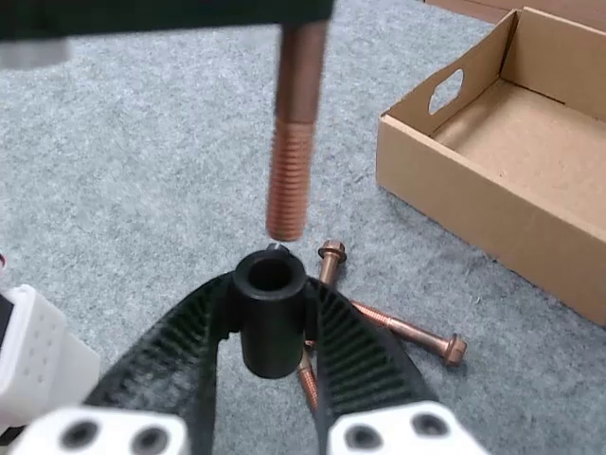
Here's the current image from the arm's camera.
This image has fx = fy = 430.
Between the surface at (335, 61) and the surface at (21, 203), the nearer to the camera turns out to be the surface at (21, 203).
Comparing the surface at (329, 300) with the surface at (194, 75), the object at greater depth is the surface at (194, 75).
The surface at (538, 303) appears at a camera distance of 0.266 metres.
As the crow flies, the surface at (21, 203) to the surface at (329, 300) is 0.354 metres.
Along the camera's viewing axis, the surface at (224, 85) is 0.436 metres out.
A string stretched from the surface at (224, 85) to the surface at (335, 61) would measure 0.116 metres.
